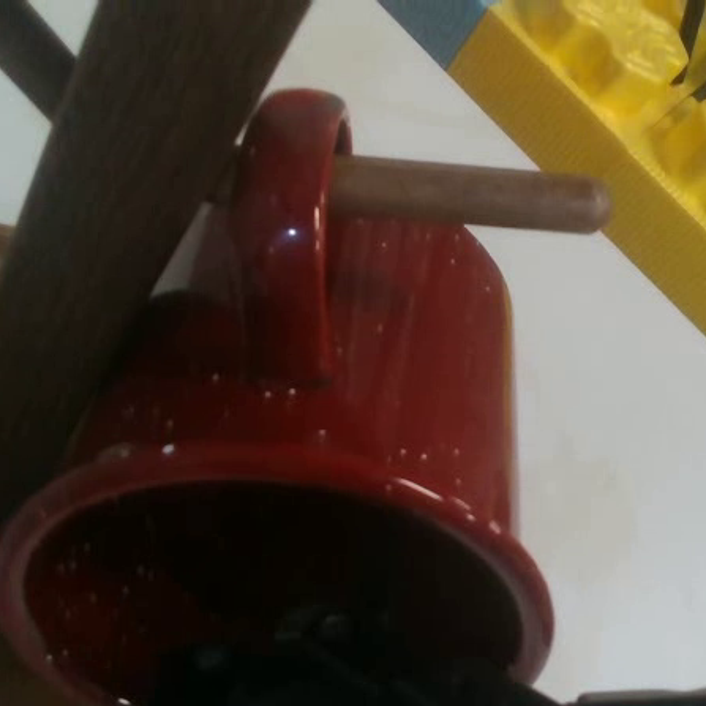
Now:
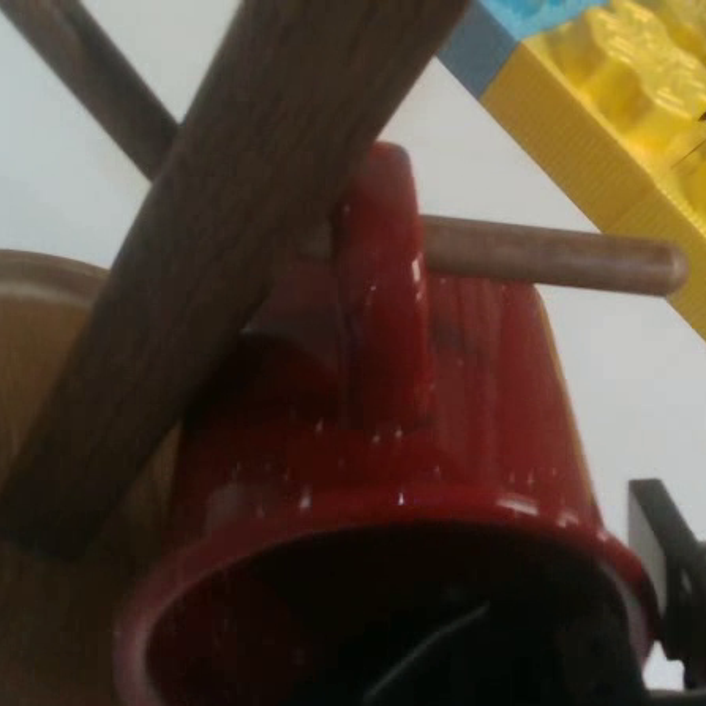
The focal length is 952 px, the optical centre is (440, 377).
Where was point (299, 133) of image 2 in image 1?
[194, 63]
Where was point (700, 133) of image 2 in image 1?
[672, 97]
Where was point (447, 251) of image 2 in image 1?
[363, 192]
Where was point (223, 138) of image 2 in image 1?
[117, 71]
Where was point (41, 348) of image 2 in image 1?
out of view
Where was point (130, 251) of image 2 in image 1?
[35, 198]
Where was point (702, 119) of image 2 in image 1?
[673, 83]
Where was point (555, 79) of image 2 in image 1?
[523, 45]
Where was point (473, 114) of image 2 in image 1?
[432, 77]
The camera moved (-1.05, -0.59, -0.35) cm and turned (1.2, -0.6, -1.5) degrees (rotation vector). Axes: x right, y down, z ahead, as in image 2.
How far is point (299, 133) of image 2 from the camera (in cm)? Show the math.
Match in image 1: (194, 63)
Lens distortion: small
With the camera's turn undone = (194, 63) rotated by (-1.2, 0.6, 1.5) degrees = (214, 80)
Disparity in x = 214 − 299 = -85 px
Pixels from centre = 214 − 440 = -226 px
Depth = (focal length × move right − pixels from centre × move ahead) ÷ disparity = (952 × (-1.05) − (-226) × (-0.35)) ÷ (-85) = (-999.6 − 79.1) ÷ (-85) = -1078.7 ÷ (-85) = 12.7 cm
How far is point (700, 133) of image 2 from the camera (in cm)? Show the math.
Match in image 1: (672, 97)
Lens distortion: small
With the camera's turn undone = (672, 97) rotated by (-1.2, 0.6, 1.5) degrees = (688, 124)
Disparity in x = 688 − 700 = -12 px
Pixels from centre = 688 − 440 = 248 px
Depth = (focal length × move right − pixels from centre × move ahead) ÷ disparity = (952 × (-1.05) − 248 × (-0.35)) ÷ (-12) = (-999.6 − (-86.8)) ÷ (-12) = -912.8 ÷ (-12) = 76.1 cm
